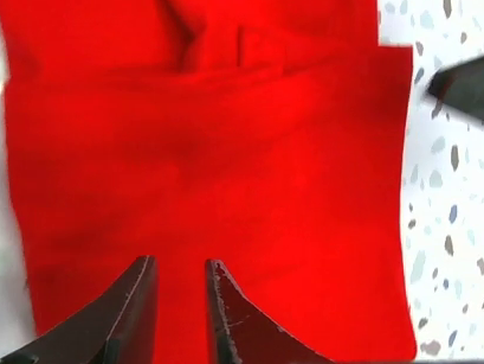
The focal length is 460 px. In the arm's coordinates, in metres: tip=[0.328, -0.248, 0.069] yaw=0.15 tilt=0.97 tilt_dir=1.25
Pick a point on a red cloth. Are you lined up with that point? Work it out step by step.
Red cloth: at (206, 100)
Going straight down, the gripper lands at: (119, 250)
Error right in the picture ≈ 0.035 m
Error up in the picture ≈ 0.063 m
Picture right, in the arm's axes = (cos(yaw), sin(yaw)) = (cos(0.15), sin(0.15)) = (0.989, 0.149)
Picture up, in the arm's axes = (-sin(yaw), cos(yaw)) = (-0.149, 0.989)
Move = error right · picture right + error up · picture up = 0.035 · (0.989, 0.149) + 0.063 · (-0.149, 0.989) = (0.025, 0.068) m
Goal = tip + move = (0.328, -0.248) + (0.025, 0.068) = (0.353, -0.180) m
Distance to move = √(0.025² + 0.068²) = 0.072 m
Lined up (within 0.02 m)? 0.072 ≥ 0.02, so no
